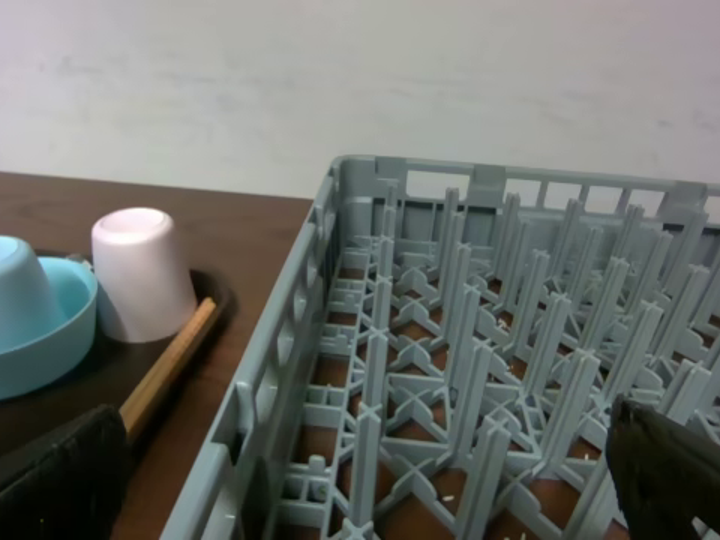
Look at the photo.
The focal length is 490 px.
With the gripper opened to 4 inches, will the cup at 146,293 fit between the fingers? (yes/no) Yes
How long is the cup at 146,293 please? Best guess, 3.8 inches.
How far would I have to move to get from the light-blue bowl at 3,375 to the cup at 146,293 in a straight line? ~3.8 inches
